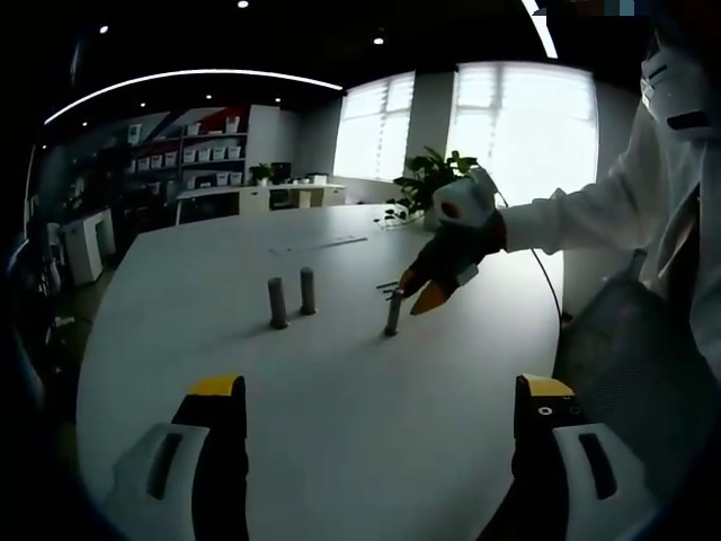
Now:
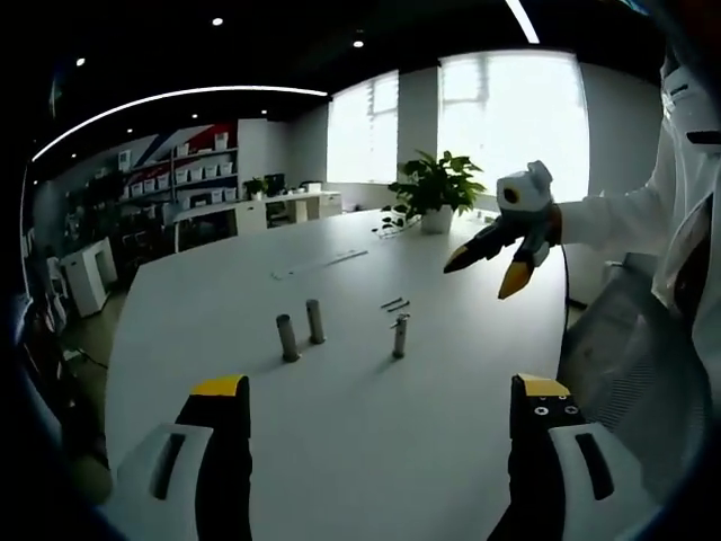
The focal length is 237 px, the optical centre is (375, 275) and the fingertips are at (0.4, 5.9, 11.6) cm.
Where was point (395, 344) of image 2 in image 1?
[389, 322]
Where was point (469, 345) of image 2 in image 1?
[464, 331]
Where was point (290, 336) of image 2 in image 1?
[281, 304]
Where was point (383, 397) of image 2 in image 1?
[372, 371]
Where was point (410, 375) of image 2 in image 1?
[403, 352]
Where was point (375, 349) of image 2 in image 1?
[367, 325]
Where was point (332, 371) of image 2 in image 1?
[322, 342]
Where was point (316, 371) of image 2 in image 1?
[305, 340]
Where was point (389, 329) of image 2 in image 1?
[383, 307]
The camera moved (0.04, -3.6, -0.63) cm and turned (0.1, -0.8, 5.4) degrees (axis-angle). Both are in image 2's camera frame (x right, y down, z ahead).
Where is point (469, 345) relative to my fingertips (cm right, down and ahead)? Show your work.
Same point in image 1: (464, 331)
Lens distortion: too large to triangulate
Depth by eye ≈ 33.2 cm
Right of the camera ≈ 14.3 cm
Down from the camera ≈ 10.8 cm
From the fingertips = (right, down, depth) - fingertips = (14.3, 10.8, 33.2) - (0.4, 5.9, 11.6) = (13.9, 4.9, 21.6) cm
Between the fingers? no
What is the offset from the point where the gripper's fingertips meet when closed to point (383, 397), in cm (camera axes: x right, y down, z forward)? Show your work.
Same point in image 1: (372, 371)
Lens distortion: too large to triangulate
Depth by eye ≈ 25.0 cm
Right of the camera ≈ 0.9 cm
Down from the camera ≈ 14.2 cm
From the fingertips = (right, down, depth) - fingertips = (0.9, 14.2, 25.0) - (0.4, 5.9, 11.6) = (0.5, 8.3, 13.4) cm
Between the fingers? no
